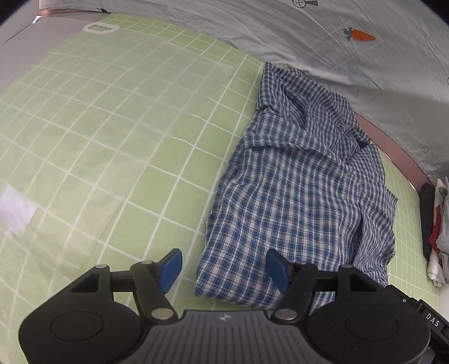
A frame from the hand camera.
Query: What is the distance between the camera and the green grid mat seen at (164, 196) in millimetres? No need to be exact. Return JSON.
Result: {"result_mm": 205}
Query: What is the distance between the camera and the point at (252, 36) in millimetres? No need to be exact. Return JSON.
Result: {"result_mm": 351}
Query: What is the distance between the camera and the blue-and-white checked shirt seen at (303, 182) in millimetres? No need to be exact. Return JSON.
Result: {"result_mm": 239}
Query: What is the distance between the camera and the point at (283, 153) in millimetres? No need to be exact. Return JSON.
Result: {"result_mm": 238}
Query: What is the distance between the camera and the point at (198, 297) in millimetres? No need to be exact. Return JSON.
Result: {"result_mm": 181}
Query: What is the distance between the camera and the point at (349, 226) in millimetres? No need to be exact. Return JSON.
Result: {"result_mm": 225}
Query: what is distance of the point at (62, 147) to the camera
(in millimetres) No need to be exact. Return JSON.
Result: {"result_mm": 178}
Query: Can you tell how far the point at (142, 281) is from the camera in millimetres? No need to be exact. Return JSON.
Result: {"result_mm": 80}
